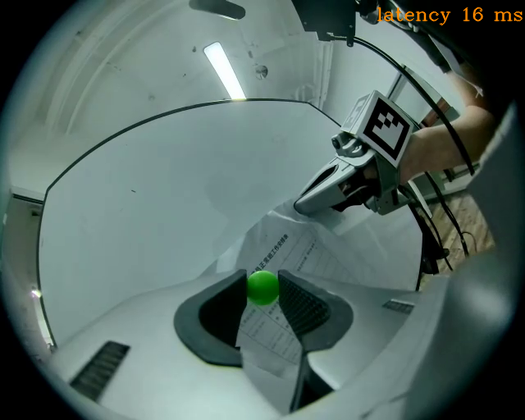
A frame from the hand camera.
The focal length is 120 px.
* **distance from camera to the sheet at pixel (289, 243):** 17.0 cm
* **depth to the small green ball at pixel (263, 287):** 9.8 cm
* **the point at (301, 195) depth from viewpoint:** 19.6 cm
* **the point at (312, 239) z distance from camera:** 18.0 cm
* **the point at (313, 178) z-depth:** 19.8 cm
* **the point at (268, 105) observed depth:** 37.8 cm
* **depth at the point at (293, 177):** 23.0 cm
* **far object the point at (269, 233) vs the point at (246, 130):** the point at (246, 130)
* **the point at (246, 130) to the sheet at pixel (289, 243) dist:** 27.6 cm
